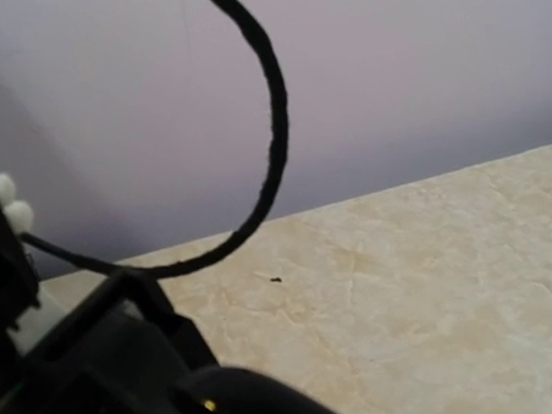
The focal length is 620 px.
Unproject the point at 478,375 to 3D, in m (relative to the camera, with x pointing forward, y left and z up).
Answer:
(0.470, -0.159, -0.133)

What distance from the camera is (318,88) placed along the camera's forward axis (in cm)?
64.5

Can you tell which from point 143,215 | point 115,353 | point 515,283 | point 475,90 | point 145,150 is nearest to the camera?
point 115,353

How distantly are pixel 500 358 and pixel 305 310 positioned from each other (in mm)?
170

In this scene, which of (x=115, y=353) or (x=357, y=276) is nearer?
(x=115, y=353)

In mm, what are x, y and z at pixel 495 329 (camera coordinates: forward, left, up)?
(506, -185, -104)

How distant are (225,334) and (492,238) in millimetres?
280

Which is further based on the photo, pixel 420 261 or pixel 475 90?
pixel 475 90

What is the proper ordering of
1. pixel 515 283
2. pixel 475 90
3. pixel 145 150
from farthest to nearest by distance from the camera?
pixel 475 90 → pixel 145 150 → pixel 515 283

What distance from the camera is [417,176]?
76.4cm

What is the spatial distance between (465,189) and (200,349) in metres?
0.537

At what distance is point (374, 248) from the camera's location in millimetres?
603

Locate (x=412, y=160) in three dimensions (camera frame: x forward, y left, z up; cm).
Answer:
(74.7, -16.6, 5.6)

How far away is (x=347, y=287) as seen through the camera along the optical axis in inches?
22.13

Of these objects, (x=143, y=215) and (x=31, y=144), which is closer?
(x=31, y=144)

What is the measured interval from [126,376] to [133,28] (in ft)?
1.481

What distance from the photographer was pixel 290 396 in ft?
0.355

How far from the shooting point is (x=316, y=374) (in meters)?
0.485

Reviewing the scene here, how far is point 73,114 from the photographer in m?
0.569

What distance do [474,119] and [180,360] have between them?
0.664m

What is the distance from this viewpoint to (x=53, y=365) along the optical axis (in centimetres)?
15.9

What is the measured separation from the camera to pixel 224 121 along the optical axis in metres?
0.629

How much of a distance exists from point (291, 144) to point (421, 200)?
0.153 meters
